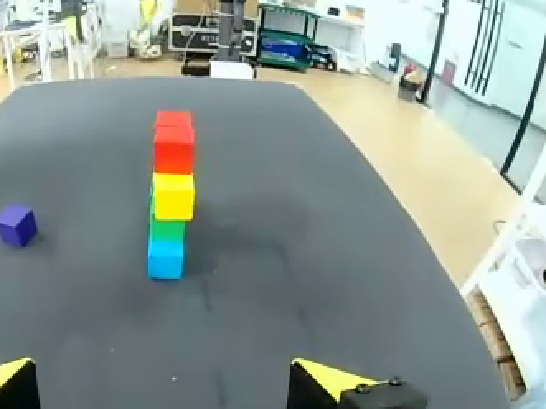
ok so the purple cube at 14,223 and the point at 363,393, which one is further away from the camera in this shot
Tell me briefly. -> That would be the purple cube at 14,223.
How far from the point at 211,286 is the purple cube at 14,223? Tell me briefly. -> Roughly 20.1 cm.
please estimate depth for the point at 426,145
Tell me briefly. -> 307.4 cm, roughly.
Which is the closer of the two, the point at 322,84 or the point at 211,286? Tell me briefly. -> The nearer one is the point at 211,286.
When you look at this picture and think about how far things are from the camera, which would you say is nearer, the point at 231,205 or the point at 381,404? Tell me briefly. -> Looks like the point at 381,404.
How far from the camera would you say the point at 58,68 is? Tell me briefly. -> Roughly 274.8 cm.
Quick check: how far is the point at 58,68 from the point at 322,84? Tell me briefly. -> My estimate is 280.3 cm.
